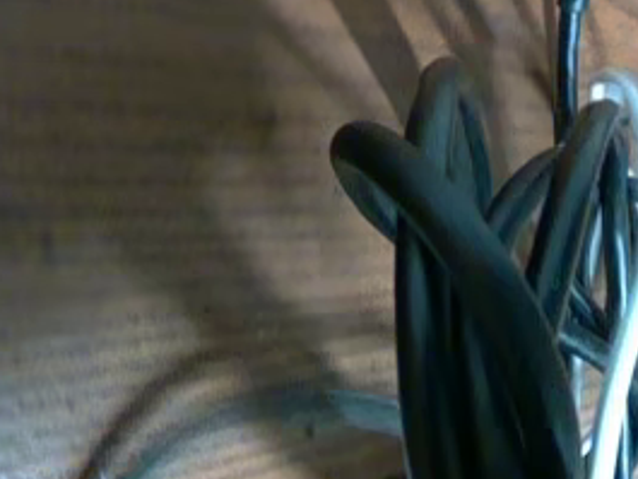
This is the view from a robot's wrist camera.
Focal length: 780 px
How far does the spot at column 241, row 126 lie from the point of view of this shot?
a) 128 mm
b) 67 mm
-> a
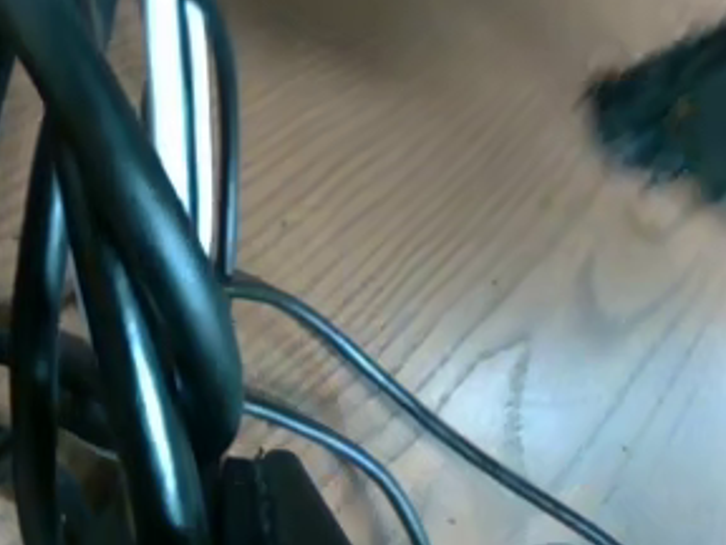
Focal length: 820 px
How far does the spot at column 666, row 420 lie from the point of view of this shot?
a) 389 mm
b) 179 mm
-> a
